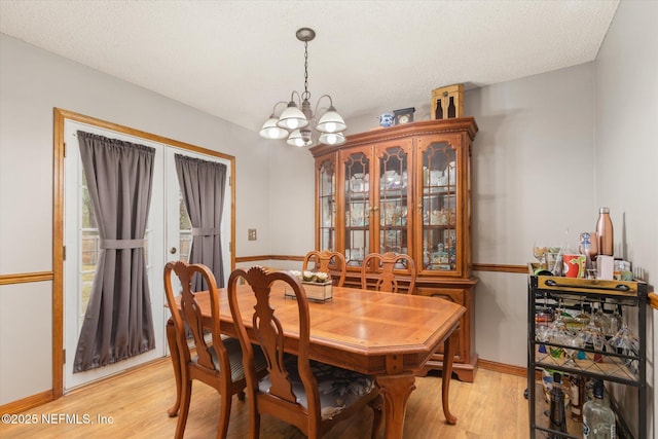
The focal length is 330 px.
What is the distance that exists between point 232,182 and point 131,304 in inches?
64.9

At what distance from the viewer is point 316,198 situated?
354cm

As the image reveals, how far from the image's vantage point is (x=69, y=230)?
2.47 m

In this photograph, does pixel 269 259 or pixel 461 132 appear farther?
pixel 269 259

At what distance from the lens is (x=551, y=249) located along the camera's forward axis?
2078mm

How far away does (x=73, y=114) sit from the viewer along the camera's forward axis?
2479 mm

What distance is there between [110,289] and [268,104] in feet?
7.19

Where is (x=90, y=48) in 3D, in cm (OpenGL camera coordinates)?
(-170, 122, -234)

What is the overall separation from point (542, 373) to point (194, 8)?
11.5ft

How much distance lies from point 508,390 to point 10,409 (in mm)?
3450

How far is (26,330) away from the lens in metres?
2.24

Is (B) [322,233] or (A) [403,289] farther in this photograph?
(B) [322,233]

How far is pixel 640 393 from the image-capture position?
1457 mm

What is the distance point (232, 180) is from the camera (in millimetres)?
3805

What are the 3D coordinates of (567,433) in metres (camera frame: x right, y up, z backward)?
(1.27, -1.14, -1.74)

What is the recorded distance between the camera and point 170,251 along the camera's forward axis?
3154 millimetres

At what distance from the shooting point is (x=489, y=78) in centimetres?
280

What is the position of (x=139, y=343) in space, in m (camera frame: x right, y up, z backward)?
(-1.64, -1.07, -2.82)

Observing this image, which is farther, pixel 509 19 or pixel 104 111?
pixel 104 111

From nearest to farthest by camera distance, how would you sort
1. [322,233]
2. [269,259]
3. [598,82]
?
[598,82] → [322,233] → [269,259]

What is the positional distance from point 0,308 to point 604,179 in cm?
416

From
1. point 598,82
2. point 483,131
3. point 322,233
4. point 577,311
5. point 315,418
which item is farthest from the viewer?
point 322,233

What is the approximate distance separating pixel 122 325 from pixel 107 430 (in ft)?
2.91
